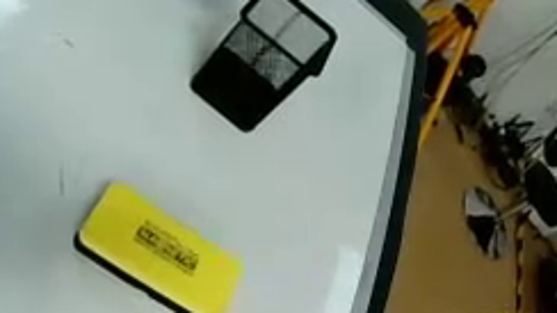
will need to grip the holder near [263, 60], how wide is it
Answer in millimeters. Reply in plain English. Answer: The physical width of the holder near [263, 60] comes out to 72 mm.
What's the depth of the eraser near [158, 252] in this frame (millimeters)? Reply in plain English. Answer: The estimated depth of the eraser near [158, 252] from the camera is 305 mm.
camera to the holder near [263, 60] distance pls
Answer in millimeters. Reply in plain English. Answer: The holder near [263, 60] sits 381 mm from the camera.
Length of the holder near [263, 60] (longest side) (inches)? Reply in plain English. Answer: Lengthwise, the holder near [263, 60] comes in at around 4.7 in.
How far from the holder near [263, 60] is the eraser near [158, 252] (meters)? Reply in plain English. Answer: distance from the eraser near [158, 252] to the holder near [263, 60] is roughly 0.171 m
